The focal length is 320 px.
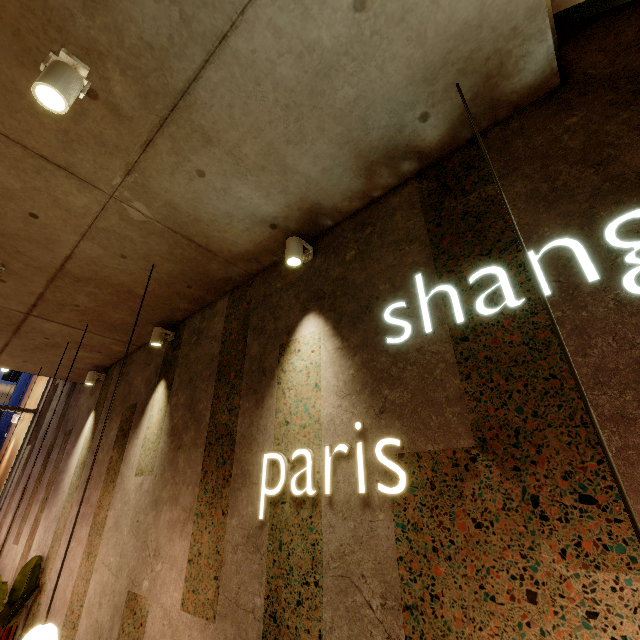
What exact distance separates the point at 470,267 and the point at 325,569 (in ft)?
6.51

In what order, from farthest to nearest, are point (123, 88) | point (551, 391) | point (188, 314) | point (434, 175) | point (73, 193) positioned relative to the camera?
1. point (188, 314)
2. point (73, 193)
3. point (434, 175)
4. point (123, 88)
5. point (551, 391)

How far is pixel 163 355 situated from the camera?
4.64 m

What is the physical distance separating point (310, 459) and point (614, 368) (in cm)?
173

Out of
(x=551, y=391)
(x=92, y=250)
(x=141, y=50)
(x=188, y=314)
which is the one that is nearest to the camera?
(x=551, y=391)

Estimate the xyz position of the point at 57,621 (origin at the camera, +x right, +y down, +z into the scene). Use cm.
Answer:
(-315, 362, 384)

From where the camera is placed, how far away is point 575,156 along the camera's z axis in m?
1.77

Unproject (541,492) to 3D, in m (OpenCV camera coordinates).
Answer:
(0.94, 0.73, 1.36)

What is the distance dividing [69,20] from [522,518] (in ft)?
10.8

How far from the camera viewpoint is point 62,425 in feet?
22.9

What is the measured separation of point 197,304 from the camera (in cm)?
421

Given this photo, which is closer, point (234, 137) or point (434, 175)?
point (234, 137)

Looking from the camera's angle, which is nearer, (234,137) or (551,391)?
(551,391)

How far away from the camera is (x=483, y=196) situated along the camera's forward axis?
2066 millimetres

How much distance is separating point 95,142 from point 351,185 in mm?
1888

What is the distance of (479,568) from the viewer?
4.61 feet

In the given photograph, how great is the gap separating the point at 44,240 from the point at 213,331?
1.84m

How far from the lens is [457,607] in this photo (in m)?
1.41

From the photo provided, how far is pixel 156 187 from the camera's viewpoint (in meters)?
2.61

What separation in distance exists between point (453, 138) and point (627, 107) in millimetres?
905

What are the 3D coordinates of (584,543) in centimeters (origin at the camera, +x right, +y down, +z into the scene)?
(101, 85, 122)

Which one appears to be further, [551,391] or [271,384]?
[271,384]

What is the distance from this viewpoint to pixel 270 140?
89.4 inches
